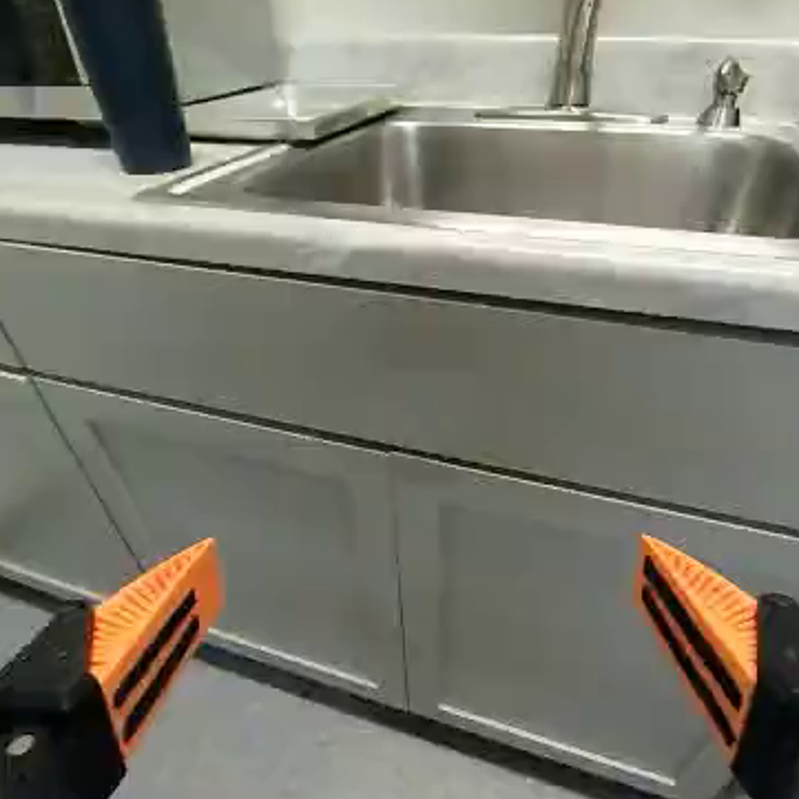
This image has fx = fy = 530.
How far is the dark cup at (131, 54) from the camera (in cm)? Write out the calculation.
True span: about 8.4 cm
Edges: (77, 65), (168, 47)
Apparent span = sqrt((168 - 77)^2 + (65 - 47)^2) = 93 px
Distance = focal length * true span / apparent span = 530 * 8.4 / 93 = 47.9 cm
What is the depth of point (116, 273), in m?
0.471
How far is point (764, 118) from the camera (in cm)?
72.7
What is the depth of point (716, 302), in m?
0.329
